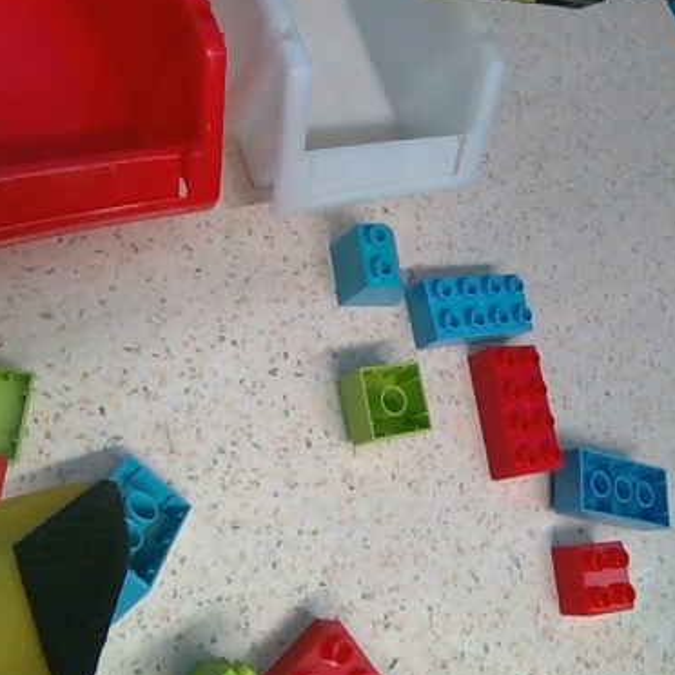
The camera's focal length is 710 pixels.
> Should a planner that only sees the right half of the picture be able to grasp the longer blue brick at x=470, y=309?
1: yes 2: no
1
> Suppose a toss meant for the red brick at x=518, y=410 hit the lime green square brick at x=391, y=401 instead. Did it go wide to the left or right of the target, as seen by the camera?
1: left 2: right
1
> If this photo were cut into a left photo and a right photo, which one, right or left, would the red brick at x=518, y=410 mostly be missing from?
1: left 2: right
1
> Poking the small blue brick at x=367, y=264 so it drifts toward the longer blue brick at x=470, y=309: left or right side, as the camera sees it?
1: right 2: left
2
